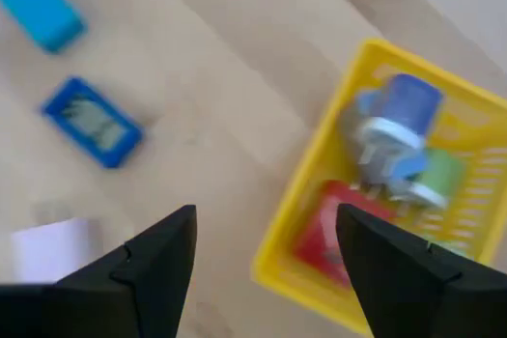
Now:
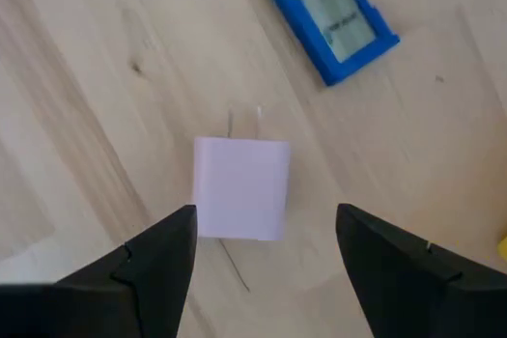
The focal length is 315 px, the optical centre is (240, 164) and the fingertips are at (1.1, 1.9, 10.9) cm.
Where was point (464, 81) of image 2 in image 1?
[210, 138]
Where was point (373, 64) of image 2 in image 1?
[137, 146]
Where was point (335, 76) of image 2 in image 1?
[110, 161]
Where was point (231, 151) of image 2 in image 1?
[36, 235]
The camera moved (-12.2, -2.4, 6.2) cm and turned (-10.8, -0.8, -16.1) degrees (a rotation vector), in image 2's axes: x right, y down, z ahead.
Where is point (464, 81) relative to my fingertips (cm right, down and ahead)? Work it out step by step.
In image 1: (210, 138)
Lens distortion: small
Without the rotation = (210, 138) rotated by (10.8, 0.8, 16.1) degrees = (231, 70)
Shift in x = 231 - 464 = -233 px
Pixels from centre = 231 - 240 = -9 px
Depth = (focal length × move right - pixels from centre × move ahead) / shift = (315 × (-12.2) - (-9) × 6.2) / (-233) = (-3843 - (-55.8)) / (-233) = -3787.2 / (-233) = 16.3 cm
Right of the camera = (x - centre x) × depth / focal length = (464 - 240) × 16.3 / 315 = 11.6 cm
Down from the camera = (y - centre y) × depth / focal length = (81 - 164) × 16.3 / 315 = -4.3 cm
From the fingertips = (right, down, depth) - fingertips = (11.6, -4.3, 16.3) - (1.1, 1.9, 10.9) = (10.5, -6.2, 5.4) cm
Would the fingertips close on that exact spot? no
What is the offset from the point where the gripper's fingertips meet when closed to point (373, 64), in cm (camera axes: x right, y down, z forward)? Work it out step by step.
In image 1: (137, 146)
Lens distortion: small
Without the rotation = (137, 146) rotated by (10.8, 0.8, 16.1) degrees = (156, 57)
Shift in x = 156 - 373 = -217 px
Pixels from centre = 156 - 240 = -84 px
Depth = (focal length × move right - pixels from centre × move ahead) / shift = (315 × (-12.2) - (-84) × 6.2) / (-217) = (-3843 - (-520.8)) / (-217) = -3322.2 / (-217) = 15.3 cm
Right of the camera = (x - centre x) × depth / focal length = (373 - 240) × 15.3 / 315 = 6.5 cm
Down from the camera = (y - centre y) × depth / focal length = (64 - 164) × 15.3 / 315 = -4.9 cm
From the fingertips = (right, down, depth) - fingertips = (6.5, -4.9, 15.3) - (1.1, 1.9, 10.9) = (5.4, -6.8, 4.4) cm
Would the fingertips close on that exact spot? no
